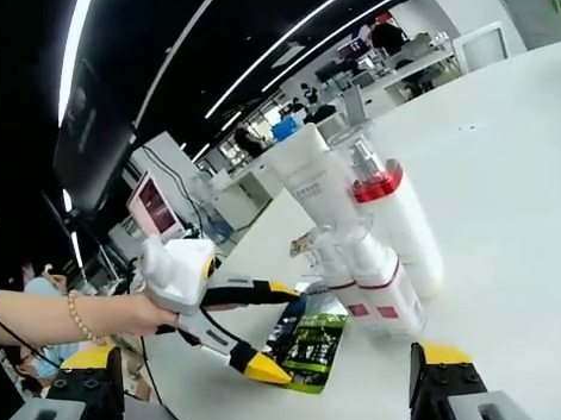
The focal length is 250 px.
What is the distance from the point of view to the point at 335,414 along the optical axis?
0.16 meters

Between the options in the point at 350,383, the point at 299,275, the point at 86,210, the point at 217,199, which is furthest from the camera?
the point at 217,199

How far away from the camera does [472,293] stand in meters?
0.17

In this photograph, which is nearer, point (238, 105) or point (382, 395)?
point (382, 395)

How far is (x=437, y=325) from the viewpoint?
0.17 meters

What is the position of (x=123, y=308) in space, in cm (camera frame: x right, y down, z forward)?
(-19.4, 11.8, 24.9)

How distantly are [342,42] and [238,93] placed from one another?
248.6cm

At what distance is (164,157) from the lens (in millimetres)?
3920

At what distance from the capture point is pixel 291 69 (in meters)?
4.92

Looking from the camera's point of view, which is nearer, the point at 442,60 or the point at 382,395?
the point at 382,395

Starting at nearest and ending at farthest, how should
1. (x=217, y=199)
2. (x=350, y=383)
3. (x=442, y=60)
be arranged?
(x=350, y=383) → (x=442, y=60) → (x=217, y=199)

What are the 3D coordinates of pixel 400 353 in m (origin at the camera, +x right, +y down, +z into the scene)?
(0.106, 0.120, 0.173)

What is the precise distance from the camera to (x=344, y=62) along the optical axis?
14.411 feet

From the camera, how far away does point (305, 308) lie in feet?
1.01

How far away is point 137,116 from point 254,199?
8.015 feet

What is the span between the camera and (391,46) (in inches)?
125.73

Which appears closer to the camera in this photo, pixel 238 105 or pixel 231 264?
pixel 231 264

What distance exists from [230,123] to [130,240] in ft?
10.87

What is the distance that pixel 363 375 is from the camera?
0.582ft

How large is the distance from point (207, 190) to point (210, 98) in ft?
6.81

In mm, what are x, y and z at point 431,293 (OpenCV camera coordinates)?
(143, 73, 195)

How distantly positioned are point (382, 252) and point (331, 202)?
0.222 feet

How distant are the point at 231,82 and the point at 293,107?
146.7cm
